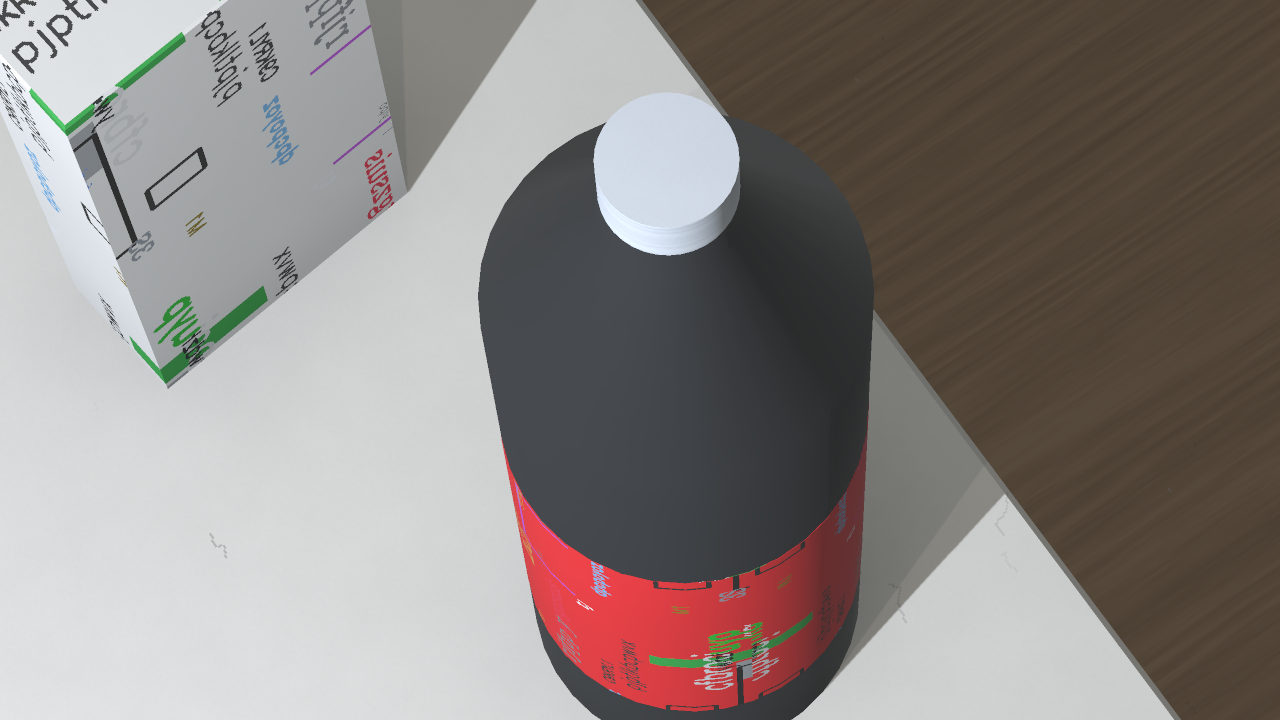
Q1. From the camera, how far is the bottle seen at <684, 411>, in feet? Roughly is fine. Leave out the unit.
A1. 3

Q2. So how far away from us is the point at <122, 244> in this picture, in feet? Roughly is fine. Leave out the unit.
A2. 4

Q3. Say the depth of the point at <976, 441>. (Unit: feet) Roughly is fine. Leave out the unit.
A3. 6

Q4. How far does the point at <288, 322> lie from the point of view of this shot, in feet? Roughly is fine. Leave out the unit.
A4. 4

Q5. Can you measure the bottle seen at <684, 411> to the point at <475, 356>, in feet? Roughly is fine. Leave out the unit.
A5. 1

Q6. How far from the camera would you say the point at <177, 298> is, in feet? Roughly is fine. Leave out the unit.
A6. 4

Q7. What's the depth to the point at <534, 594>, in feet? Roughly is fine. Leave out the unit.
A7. 4

